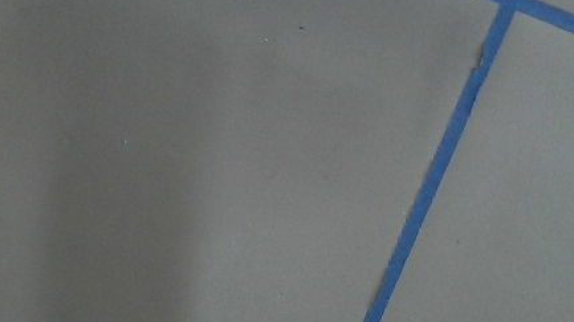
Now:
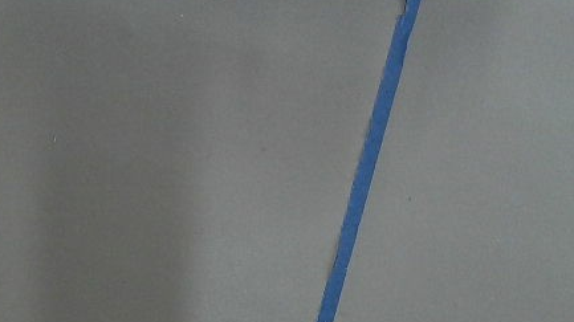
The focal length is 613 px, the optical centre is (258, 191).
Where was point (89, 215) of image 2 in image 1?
[149, 216]
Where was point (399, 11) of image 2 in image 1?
[474, 63]
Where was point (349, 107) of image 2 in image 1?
[413, 148]
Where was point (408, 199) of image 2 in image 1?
[457, 242]
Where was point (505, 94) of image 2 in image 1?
[562, 156]
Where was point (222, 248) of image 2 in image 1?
[271, 265]
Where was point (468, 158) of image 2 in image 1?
[519, 211]
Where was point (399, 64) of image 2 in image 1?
[467, 113]
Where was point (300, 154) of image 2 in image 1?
[360, 185]
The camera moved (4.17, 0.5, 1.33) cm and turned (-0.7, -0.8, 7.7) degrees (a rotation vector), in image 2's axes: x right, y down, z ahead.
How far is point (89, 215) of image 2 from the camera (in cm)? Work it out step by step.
Same point in image 1: (149, 216)
Lens distortion: small
Corrected for the turn = (149, 216) rotated by (0.7, 0.8, -7.7) degrees = (162, 222)
Disparity in x = 162 - 89 = 73 px
Pixels from centre = 162 - 258 = -96 px
Depth = (focal length * move right - pixels from centre * move ahead) / disparity = (613 * 4.17 - (-96) * 1.33) / 73 = (2556.21 - (-127.68)) / 73 = 2683.89 / 73 = 36.8 cm
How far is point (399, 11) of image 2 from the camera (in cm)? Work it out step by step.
Same point in image 1: (474, 63)
Lens distortion: small
Corrected for the turn = (474, 63) rotated by (0.7, 0.8, -7.7) degrees = (464, 26)
Disparity in x = 464 - 399 = 65 px
Pixels from centre = 464 - 258 = 206 px
Depth = (focal length * move right - pixels from centre * move ahead) / disparity = (613 * 4.17 - 206 * 1.33) / 65 = (2556.21 - 273.98) / 65 = 2282.23 / 65 = 35.1 cm
